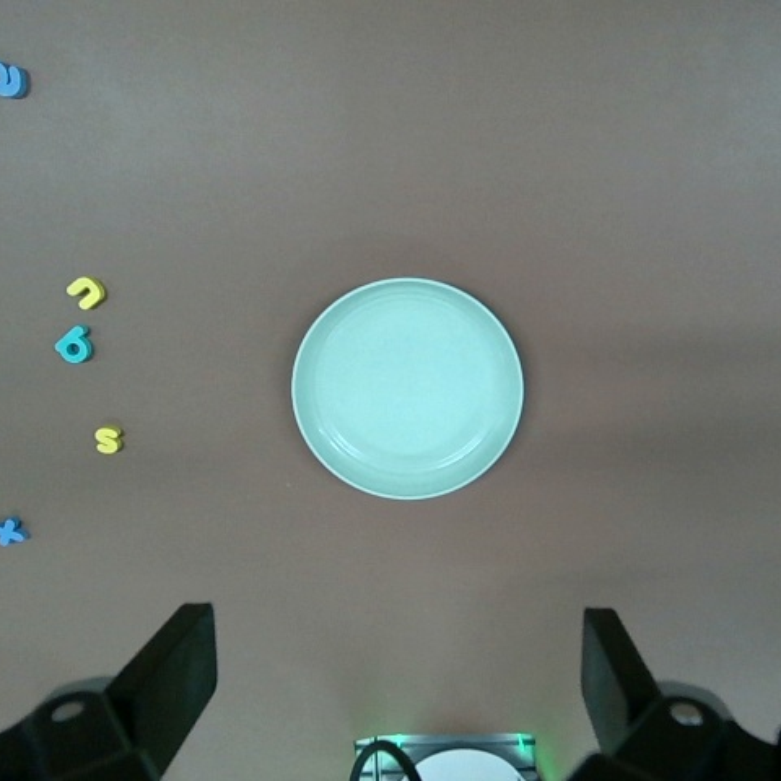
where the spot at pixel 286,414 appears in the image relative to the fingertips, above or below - above
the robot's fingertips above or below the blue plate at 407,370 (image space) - below
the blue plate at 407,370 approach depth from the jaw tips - 40.1 centimeters
